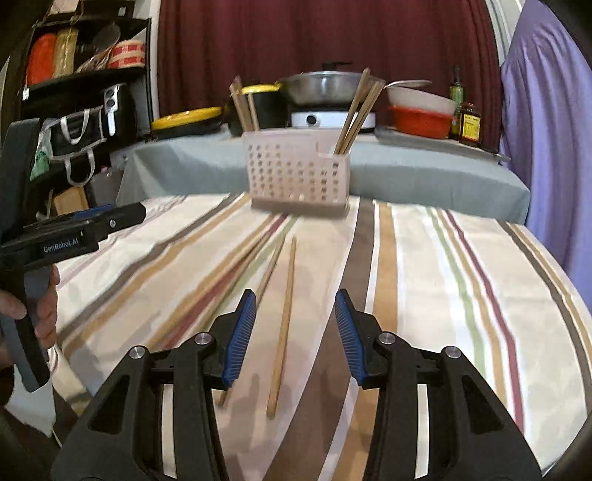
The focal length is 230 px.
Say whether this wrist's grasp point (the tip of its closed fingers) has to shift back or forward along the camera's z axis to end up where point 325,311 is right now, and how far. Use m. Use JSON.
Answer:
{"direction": "forward", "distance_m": 0.077}

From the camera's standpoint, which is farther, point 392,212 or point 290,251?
point 392,212

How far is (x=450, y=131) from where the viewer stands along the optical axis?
542 mm

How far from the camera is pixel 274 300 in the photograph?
8.72 inches

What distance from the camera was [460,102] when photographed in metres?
0.468

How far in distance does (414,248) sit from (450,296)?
0.099 meters

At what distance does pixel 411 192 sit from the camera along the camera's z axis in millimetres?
460

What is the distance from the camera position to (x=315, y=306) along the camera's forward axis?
213 mm

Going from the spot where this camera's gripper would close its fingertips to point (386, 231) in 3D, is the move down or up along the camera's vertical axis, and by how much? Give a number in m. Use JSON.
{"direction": "up", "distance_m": 0.048}

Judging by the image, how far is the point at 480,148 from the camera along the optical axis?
1.531ft

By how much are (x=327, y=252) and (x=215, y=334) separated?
0.736 ft

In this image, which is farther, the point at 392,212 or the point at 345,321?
the point at 392,212

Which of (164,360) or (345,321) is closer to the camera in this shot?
(164,360)

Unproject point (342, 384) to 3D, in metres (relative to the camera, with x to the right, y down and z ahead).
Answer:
(0.034, 0.107, 0.140)

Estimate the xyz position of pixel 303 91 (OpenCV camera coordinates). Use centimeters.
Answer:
(1.7, -37.8, 49.9)

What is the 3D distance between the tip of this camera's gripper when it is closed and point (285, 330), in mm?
73

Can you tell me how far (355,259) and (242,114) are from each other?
1.028ft

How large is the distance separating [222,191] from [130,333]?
49.7 centimetres

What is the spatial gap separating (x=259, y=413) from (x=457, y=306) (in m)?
0.211

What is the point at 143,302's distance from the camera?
0.216 meters

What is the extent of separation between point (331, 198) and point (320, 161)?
65 mm

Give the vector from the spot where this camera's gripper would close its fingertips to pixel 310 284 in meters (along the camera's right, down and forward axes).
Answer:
(0.014, 0.012, 0.112)

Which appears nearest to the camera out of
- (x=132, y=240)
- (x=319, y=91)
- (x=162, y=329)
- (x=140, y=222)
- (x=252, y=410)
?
(x=252, y=410)

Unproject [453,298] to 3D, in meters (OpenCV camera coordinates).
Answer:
(0.170, 0.064, 0.199)

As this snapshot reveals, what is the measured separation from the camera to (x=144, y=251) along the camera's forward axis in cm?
31.1

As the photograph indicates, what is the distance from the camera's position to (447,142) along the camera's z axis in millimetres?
472

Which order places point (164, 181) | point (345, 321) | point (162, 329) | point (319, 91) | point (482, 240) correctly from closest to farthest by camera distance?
point (345, 321) < point (162, 329) < point (482, 240) < point (319, 91) < point (164, 181)
